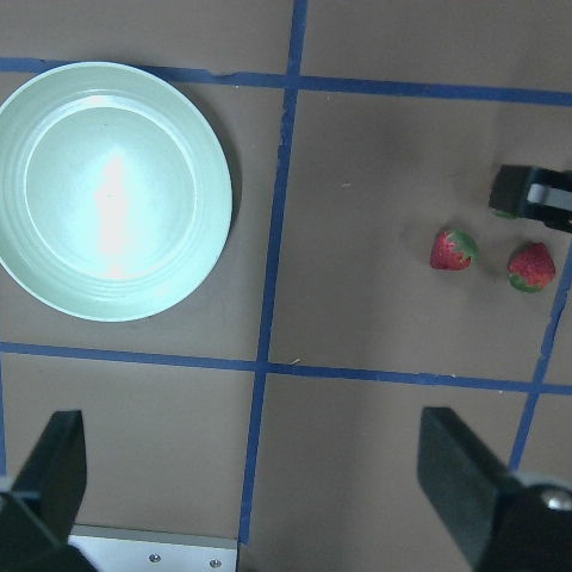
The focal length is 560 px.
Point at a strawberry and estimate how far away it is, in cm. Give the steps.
Location: (454, 250)
Endpoints: (454, 230), (454, 269)
Size in pixels = 269 - 230 = 39 px
Real size ≈ 3.0 cm
Depth = focal length · real size / size in pixels = 560 · 3.0 / 39 = 43.1 cm
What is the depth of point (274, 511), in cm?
53.6
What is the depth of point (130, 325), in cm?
47.9
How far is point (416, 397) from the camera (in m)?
0.489
